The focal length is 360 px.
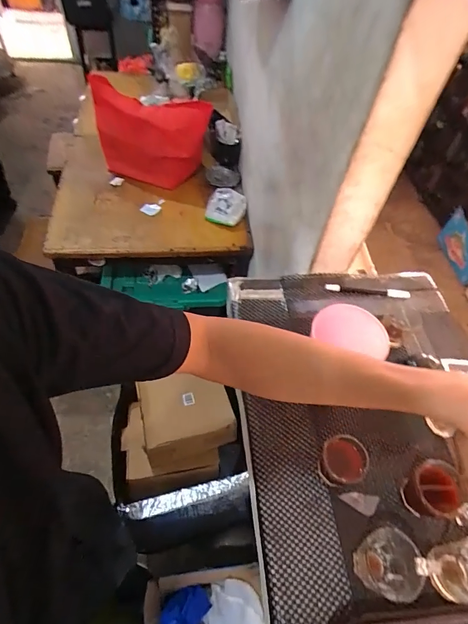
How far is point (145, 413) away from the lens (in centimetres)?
101.2

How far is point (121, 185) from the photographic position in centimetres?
113.0

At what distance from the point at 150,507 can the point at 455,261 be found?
1.92 m

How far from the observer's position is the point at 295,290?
0.63 metres

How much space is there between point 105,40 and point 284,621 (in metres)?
2.67

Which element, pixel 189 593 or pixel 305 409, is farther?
pixel 189 593

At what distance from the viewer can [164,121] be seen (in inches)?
41.01

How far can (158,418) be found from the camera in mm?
1004

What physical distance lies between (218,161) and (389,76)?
3.104 feet

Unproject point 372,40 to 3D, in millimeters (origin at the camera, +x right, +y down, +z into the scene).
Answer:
(177, -347, 465)

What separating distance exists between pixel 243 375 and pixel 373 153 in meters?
0.33

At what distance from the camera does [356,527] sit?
1.382ft

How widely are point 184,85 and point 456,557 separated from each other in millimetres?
1567

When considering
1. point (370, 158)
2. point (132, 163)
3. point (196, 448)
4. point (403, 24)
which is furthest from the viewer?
point (132, 163)

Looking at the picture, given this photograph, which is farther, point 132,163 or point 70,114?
point 70,114

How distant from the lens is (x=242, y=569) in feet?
3.37

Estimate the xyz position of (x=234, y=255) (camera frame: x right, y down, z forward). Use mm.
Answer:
(1, -163, 1052)

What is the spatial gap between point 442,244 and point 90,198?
72.71 inches

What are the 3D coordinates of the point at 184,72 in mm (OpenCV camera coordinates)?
(-186, -900, 1364)

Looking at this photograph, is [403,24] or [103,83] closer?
[403,24]

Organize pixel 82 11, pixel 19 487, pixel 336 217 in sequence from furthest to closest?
pixel 82 11 → pixel 336 217 → pixel 19 487

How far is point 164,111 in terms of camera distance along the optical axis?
103.9 centimetres

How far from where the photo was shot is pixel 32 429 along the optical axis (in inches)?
11.37
